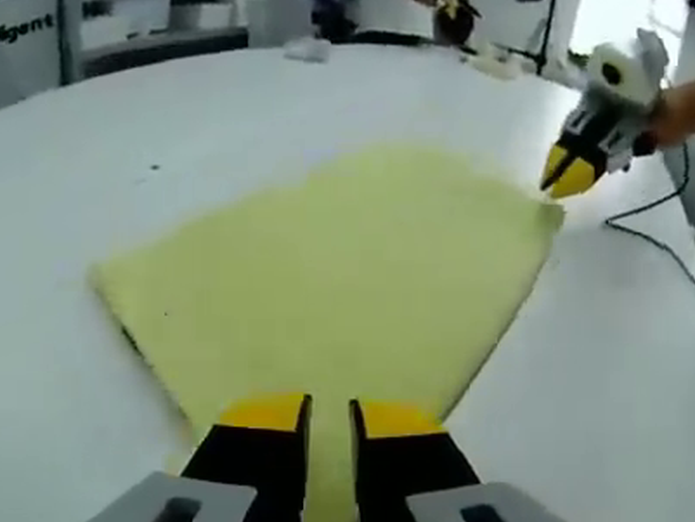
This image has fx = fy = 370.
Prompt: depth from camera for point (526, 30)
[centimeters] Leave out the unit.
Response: 404.0

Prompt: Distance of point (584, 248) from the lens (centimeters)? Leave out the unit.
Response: 31.8

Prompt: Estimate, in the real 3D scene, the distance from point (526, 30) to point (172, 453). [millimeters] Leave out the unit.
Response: 5765

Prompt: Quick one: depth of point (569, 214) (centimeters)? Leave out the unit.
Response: 37.0

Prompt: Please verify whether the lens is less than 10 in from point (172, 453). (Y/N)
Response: Y.

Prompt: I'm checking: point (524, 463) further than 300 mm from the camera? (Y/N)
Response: N.

